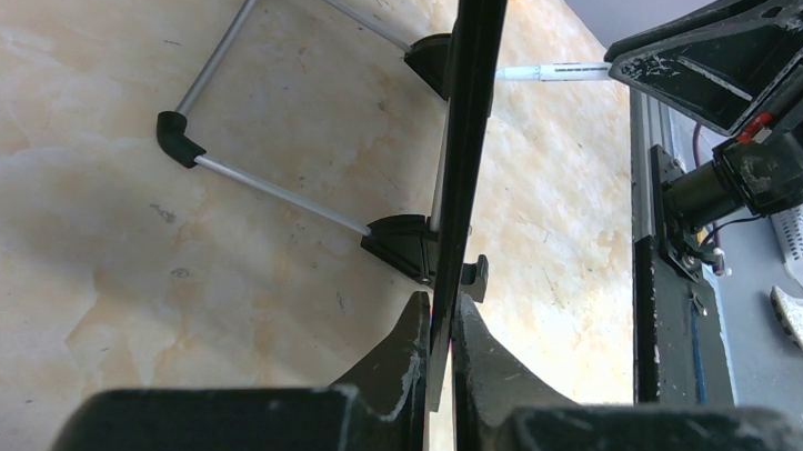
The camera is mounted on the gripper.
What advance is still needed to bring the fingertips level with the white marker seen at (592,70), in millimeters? 178 mm
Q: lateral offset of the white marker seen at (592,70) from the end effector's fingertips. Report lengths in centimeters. Right 8.8 cm
